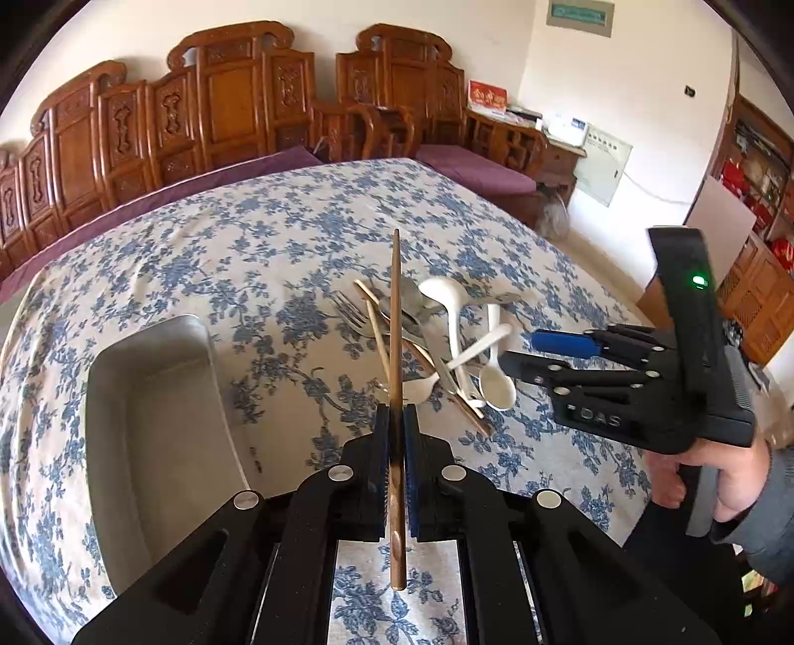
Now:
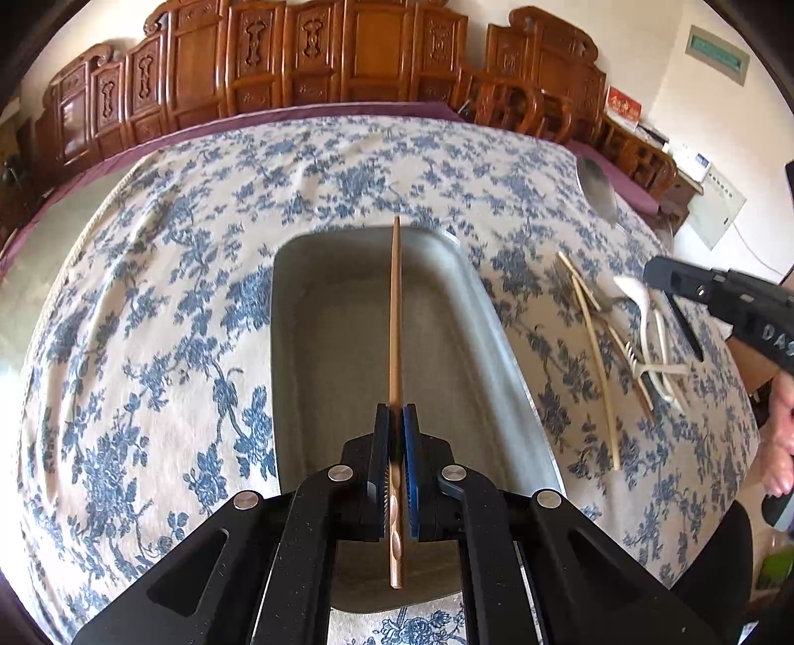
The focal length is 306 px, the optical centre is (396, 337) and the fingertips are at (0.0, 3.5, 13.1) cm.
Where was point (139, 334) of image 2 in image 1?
[43, 443]
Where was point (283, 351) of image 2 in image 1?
[110, 442]
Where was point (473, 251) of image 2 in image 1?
[260, 311]
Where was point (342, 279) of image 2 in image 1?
[155, 370]
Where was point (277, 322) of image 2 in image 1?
[98, 423]
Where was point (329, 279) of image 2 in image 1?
[146, 372]
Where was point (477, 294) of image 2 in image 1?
[211, 368]
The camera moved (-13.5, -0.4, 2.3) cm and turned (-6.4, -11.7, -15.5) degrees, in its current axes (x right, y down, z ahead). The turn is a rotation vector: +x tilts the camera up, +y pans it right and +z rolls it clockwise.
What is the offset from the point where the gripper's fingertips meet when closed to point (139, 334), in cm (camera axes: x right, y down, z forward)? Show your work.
Same point in image 1: (43, 443)
Lens distortion: too large to triangulate
Estimated depth ≈ 18.7 cm
Right of the camera ≈ -21.4 cm
Down from the camera ≈ -0.2 cm
From the fingertips = (right, down, depth) - fingertips = (-21.4, -0.2, 18.7) - (0.0, 3.5, 13.1) = (-21.4, -3.7, 5.6) cm
Between the fingers? no
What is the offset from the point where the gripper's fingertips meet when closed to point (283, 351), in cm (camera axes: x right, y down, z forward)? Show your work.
Same point in image 1: (110, 442)
Lens distortion: too large to triangulate
Estimated depth ≈ 16.4 cm
Right of the camera ≈ -6.4 cm
Down from the camera ≈ 0.8 cm
From the fingertips = (right, down, depth) - fingertips = (-6.4, 0.8, 16.4) - (0.0, 3.5, 13.1) = (-6.4, -2.7, 3.3) cm
Between the fingers? no
